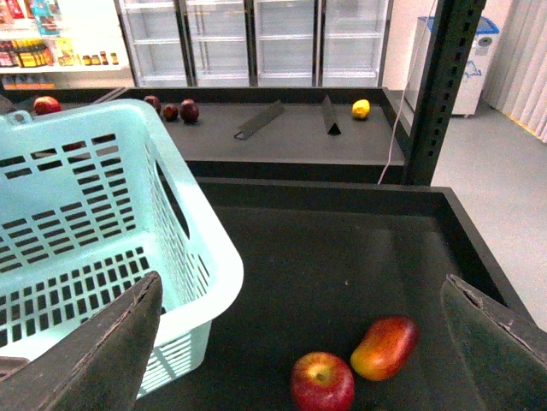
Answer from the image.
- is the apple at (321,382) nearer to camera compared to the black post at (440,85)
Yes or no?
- yes
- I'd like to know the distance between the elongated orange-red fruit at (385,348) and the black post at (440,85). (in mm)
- 504 mm
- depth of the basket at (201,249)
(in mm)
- 260 mm
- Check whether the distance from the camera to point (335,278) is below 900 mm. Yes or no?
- yes
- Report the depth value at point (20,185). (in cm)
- 36.0 cm
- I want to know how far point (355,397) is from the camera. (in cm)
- 45.3 cm
